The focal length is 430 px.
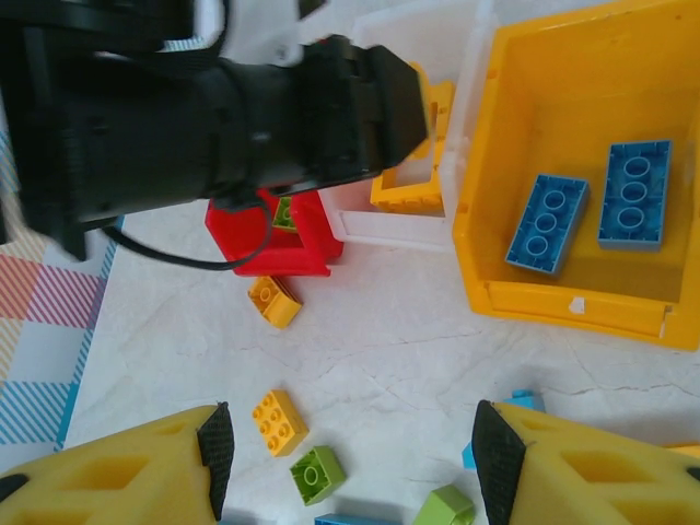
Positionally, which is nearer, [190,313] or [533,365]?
[533,365]

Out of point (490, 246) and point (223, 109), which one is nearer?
point (223, 109)

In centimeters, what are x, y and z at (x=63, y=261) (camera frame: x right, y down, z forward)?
(-44.6, -0.3, 67.7)

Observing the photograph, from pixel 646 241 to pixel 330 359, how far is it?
0.815 ft

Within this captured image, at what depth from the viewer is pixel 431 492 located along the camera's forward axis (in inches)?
10.54

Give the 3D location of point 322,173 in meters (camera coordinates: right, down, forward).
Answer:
(-0.011, -0.043, 0.204)

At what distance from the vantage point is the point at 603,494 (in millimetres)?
56

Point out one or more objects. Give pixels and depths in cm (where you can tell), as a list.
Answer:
- red bin [273, 249]
- orange-yellow bin [525, 298]: 25.5 cm
- white bin [388, 228]: 32.8 cm
- lime green brick [282, 211]

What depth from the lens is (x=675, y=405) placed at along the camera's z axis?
234 millimetres

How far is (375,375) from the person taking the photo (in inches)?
13.69

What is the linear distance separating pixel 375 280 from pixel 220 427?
0.292m

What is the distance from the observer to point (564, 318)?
9.74 inches

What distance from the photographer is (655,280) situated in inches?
9.85

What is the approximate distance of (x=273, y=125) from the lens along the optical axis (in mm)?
179

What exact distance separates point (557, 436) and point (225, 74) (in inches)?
6.33

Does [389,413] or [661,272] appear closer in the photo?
[661,272]

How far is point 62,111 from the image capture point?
0.122m

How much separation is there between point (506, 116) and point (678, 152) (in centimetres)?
10.3
